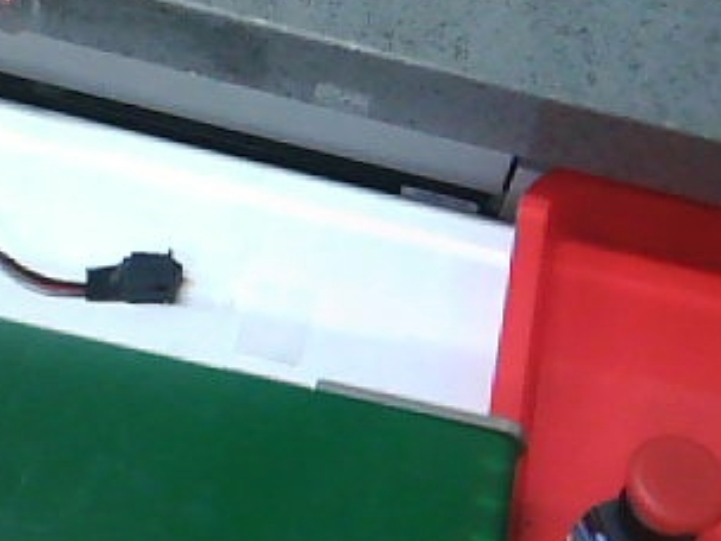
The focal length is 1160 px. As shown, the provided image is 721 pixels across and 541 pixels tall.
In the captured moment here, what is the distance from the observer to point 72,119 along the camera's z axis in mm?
567

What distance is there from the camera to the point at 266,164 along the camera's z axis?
569 millimetres

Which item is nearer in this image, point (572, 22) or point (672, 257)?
point (572, 22)

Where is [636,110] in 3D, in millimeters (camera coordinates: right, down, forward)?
(114, -66, 489)

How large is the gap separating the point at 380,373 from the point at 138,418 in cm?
13.4

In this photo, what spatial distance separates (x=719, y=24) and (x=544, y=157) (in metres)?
0.100

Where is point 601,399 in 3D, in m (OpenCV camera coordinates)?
(0.106, 0.057, 0.514)

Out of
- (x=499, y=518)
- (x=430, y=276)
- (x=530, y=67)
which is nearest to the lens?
(x=499, y=518)

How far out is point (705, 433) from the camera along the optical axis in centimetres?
51.2

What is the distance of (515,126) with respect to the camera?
19.87 inches

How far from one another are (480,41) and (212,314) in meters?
0.164

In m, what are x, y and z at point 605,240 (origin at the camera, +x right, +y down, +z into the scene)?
(0.117, -0.014, 0.560)

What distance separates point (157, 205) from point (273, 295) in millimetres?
72

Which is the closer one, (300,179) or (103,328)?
(103,328)

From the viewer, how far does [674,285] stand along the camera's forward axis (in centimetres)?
55.7

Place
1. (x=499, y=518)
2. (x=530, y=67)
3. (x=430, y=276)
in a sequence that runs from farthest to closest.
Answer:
(x=430, y=276) → (x=530, y=67) → (x=499, y=518)

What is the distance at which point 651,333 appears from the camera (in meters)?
0.539

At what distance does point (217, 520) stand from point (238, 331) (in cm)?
13.6

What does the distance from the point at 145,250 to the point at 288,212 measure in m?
0.070

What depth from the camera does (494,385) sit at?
477mm

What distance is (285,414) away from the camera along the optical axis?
41.2cm

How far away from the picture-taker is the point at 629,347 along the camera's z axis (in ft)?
1.749
